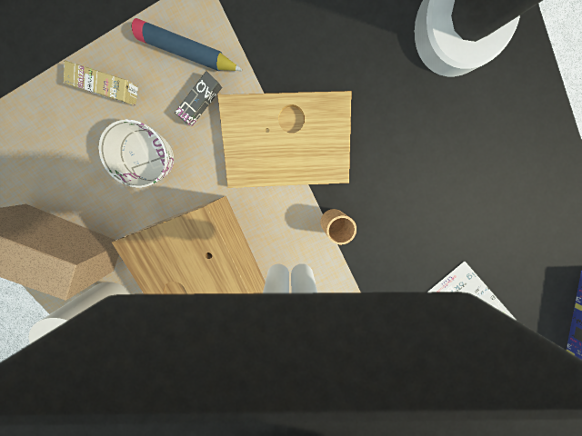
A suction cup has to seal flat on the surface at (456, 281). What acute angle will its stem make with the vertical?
0 deg.
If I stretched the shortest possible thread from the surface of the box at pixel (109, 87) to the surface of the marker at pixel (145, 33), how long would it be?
38 millimeters.
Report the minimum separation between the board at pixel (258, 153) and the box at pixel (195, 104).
5 millimeters.
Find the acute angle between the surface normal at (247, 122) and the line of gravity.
0 deg.
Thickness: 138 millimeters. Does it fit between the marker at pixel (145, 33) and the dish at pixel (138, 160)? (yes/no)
No.
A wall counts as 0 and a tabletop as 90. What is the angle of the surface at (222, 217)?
0 deg.
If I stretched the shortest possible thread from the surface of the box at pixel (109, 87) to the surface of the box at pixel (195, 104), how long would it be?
45 millimeters.
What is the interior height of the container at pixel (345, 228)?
35 millimeters.
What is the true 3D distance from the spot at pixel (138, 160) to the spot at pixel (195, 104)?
88 millimeters.
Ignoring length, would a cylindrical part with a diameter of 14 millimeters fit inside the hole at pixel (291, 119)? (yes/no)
Yes.
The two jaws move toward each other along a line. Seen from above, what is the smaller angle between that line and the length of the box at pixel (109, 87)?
16 deg.
